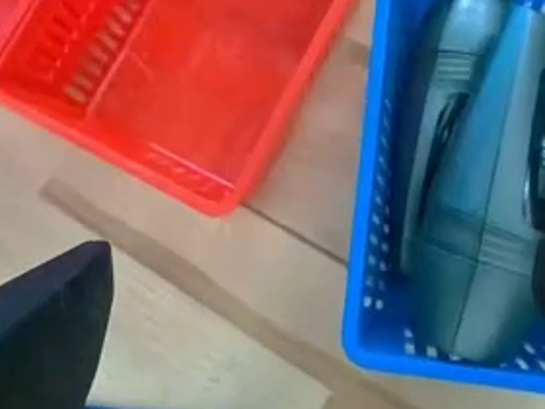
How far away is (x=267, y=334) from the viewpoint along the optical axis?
261mm

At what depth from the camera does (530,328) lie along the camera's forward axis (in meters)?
0.20

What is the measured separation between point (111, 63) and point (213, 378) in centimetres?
14.7

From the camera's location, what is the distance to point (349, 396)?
0.25m

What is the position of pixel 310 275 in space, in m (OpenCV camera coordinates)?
(0.016, 0.029, 0.263)

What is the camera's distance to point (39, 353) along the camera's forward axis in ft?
0.27

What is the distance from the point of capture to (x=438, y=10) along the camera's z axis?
0.760 ft

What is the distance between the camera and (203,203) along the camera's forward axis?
218mm

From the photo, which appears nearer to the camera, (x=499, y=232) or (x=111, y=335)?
(x=499, y=232)

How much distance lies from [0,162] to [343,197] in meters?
0.16

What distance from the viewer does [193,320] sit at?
26.8 centimetres

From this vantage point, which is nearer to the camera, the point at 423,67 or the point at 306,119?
the point at 423,67

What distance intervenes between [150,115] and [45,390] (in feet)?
0.70

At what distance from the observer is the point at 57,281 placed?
0.09 meters

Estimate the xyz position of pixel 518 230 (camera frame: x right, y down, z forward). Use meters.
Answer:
(0.072, 0.008, 0.184)

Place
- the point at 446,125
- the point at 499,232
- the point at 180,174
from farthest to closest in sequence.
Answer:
the point at 180,174 > the point at 446,125 > the point at 499,232

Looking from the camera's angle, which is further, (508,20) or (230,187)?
(230,187)

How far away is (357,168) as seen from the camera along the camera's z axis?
0.27 m

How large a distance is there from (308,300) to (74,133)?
113 millimetres

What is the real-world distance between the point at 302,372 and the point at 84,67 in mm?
163

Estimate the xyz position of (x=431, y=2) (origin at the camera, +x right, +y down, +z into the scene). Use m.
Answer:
(0.061, -0.078, 0.239)

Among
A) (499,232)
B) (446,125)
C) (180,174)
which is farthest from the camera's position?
(180,174)

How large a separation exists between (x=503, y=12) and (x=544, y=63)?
37 millimetres
